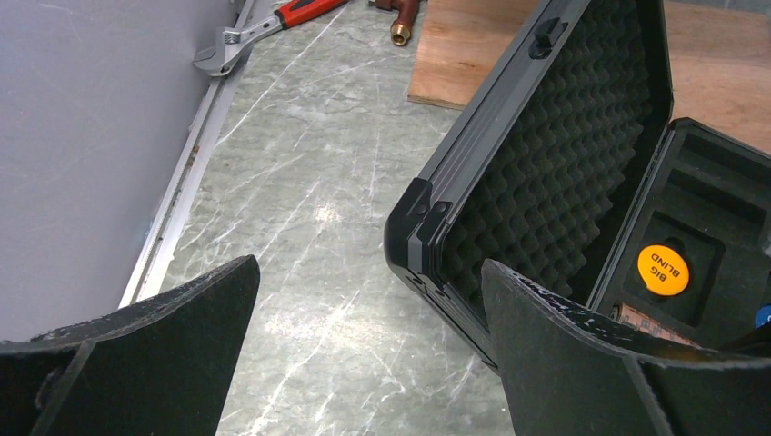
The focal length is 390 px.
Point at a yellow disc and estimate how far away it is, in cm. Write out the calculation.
Location: (662, 267)
Endpoints: (651, 245), (675, 294)
Apparent size = sqrt((675 - 651)^2 + (294 - 245)^2) = 55 px
Physical size: about 4.8 cm
Depth = focal length * physical size / apparent size = 390 * 4.8 / 55 = 34.0 cm
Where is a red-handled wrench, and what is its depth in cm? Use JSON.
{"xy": [215, 59], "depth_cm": 49.1}
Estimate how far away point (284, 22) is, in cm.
50.5
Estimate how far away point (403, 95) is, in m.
0.478
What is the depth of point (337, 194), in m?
0.432
